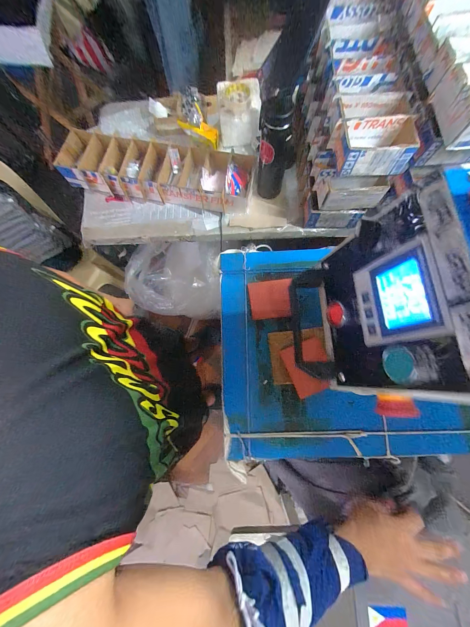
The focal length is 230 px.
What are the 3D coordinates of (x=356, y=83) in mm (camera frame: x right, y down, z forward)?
(306, -578, 580)

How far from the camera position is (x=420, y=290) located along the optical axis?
6.58 inches

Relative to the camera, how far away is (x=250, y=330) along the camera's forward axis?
1.492ft

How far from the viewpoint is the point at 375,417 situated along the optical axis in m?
0.41

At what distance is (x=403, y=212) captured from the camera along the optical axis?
181mm

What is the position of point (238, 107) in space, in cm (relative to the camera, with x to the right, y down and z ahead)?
(1.0, -65.0, 72.7)

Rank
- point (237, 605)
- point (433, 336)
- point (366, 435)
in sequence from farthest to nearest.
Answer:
point (366, 435), point (237, 605), point (433, 336)

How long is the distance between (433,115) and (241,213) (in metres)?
0.50

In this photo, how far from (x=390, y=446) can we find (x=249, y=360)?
280 mm

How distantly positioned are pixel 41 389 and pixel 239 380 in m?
0.32

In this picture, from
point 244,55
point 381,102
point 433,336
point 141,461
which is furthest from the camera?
point 244,55

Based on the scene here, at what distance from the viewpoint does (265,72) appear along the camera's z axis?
754 mm

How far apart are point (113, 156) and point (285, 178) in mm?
593

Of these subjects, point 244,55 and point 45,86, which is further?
point 45,86

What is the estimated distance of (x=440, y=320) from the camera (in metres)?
0.15

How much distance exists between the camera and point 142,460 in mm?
219

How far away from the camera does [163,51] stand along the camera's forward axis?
1554mm

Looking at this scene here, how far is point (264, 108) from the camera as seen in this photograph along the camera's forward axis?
1.867 ft

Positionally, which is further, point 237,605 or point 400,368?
point 237,605

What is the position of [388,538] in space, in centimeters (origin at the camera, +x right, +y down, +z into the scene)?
(22.9, 33.7, 34.4)

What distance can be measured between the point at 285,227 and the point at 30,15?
142.0cm

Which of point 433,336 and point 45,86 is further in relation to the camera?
point 45,86

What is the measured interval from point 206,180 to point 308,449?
2.474 ft
